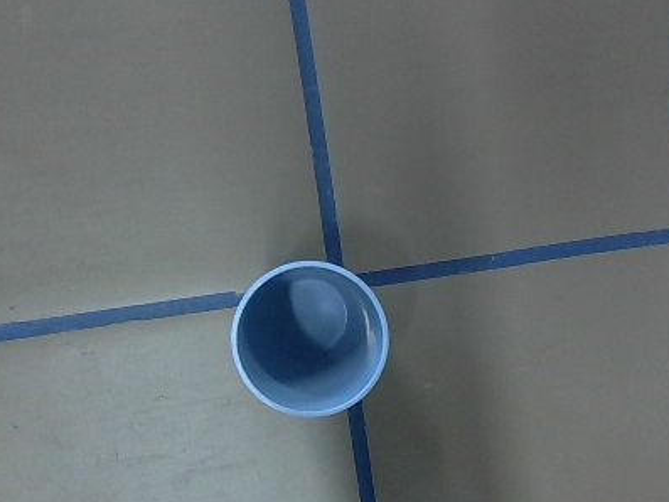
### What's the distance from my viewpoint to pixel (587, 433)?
0.504 m

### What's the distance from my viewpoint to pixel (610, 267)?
0.502 m

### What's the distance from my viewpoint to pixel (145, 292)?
0.488 m

